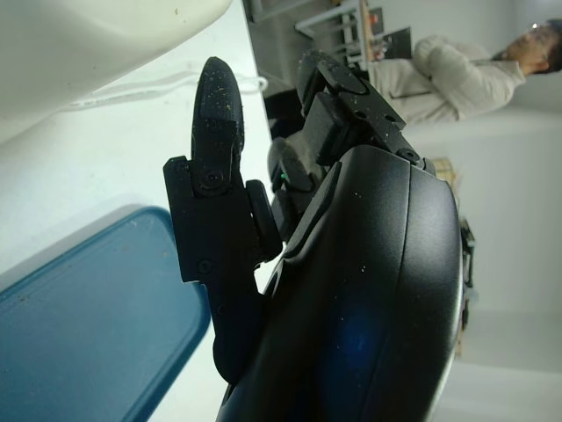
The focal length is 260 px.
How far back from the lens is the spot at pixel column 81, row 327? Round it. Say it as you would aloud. Nineteen centimetres.
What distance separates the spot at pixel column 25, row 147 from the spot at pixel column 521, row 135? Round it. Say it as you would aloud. Four hundred fifteen centimetres.
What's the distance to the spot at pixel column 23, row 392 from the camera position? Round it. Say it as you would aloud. Sixteen centimetres.
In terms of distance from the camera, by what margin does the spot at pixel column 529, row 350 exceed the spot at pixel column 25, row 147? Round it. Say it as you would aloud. Two hundred ninety-seven centimetres.
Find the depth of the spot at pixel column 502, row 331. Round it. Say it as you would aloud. Three hundred forty-one centimetres.
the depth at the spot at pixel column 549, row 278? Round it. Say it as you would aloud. Three hundred twenty-four centimetres.
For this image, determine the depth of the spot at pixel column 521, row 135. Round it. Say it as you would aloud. Two hundred ninety-three centimetres.
